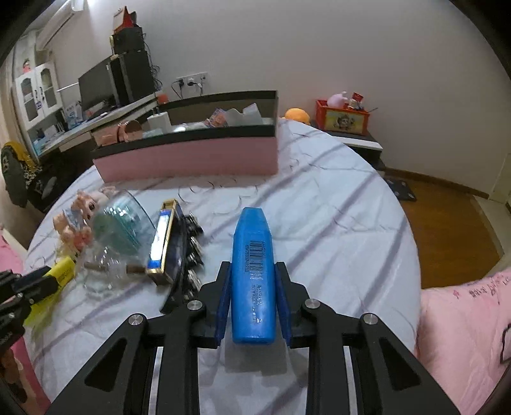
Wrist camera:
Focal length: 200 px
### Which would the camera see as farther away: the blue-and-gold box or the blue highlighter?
As for the blue-and-gold box and the blue highlighter, the farther away is the blue-and-gold box.

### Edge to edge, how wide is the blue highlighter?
A gripper closing on the blue highlighter needs an opening of about 2.5 centimeters.

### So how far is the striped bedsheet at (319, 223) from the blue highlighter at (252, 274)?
The 3D distance between the striped bedsheet and the blue highlighter comes to 8.0 centimeters.

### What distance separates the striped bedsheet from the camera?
The z-distance from the camera to the striped bedsheet is 15.7 centimeters.

